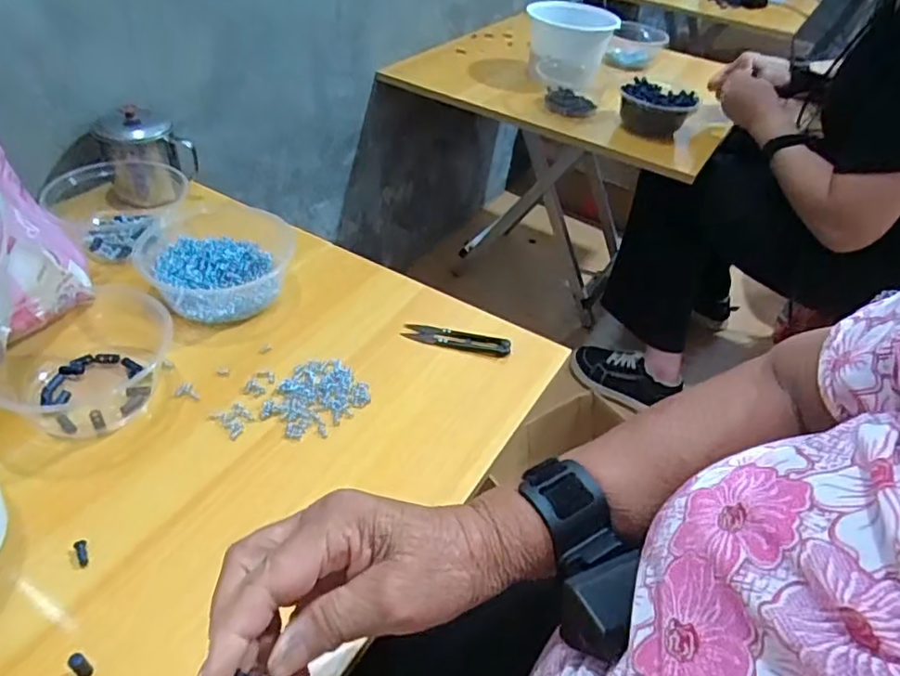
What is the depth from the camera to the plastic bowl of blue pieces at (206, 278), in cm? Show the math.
Edge pixels: (132, 252), (295, 252)
True size parallel to the image plane ~ 16.2 cm
Size in the image = 295 - 132 = 163 px
Focal length ~ 610 px
Depth = focal length * true size / size in the image = 610 * 16.2 / 163 = 60.6 cm
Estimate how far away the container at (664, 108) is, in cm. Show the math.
Edge pixels: (620, 108), (698, 108)
True size parallel to the image plane ~ 12.7 cm
Size in the image = 698 - 620 = 78 px
Depth = focal length * true size / size in the image = 610 * 12.7 / 78 = 99.3 cm
